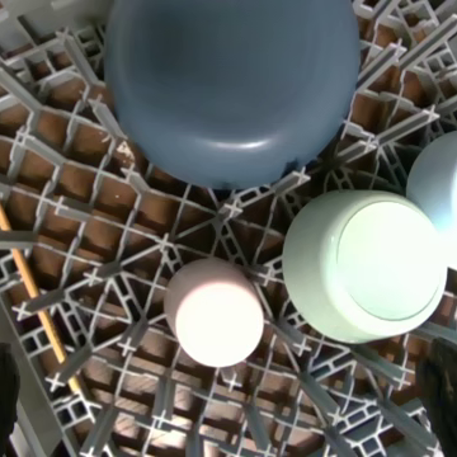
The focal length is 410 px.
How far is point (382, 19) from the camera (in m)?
0.38
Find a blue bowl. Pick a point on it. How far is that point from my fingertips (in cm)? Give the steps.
Where the fingertips would meet: at (211, 377), depth ~ 9.5 cm
Blue bowl: at (231, 70), depth ~ 28.0 cm
Forward = object depth - fingertip depth = 28.0 - 9.5 = 18.5 cm
Right of the fingertips ~ 1.4 cm
Down from the fingertips ~ -14.1 cm
Total distance = sqrt(forward**2 + right**2 + down**2) = sqrt(18.5**2 + 1.4**2 + (-14.1)**2) = 23.3 cm
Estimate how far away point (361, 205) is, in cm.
28.2
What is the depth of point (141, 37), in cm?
28.1
